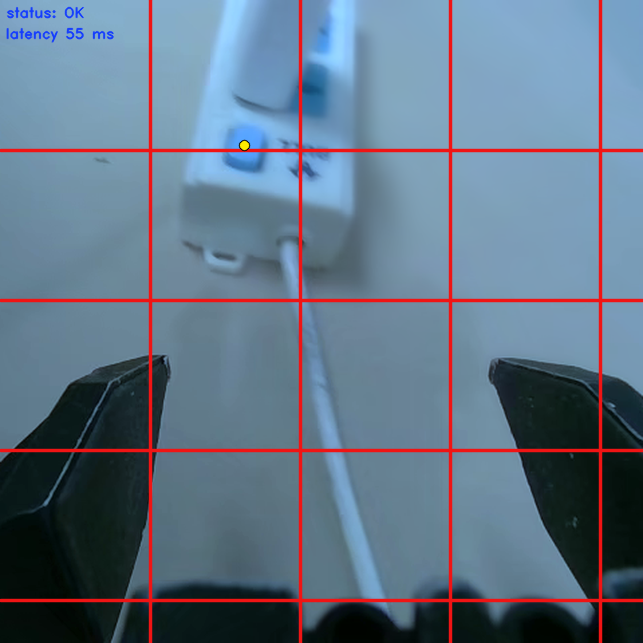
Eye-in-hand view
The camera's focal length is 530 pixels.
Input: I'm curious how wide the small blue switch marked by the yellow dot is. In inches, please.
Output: Approximately 0.5 inches.
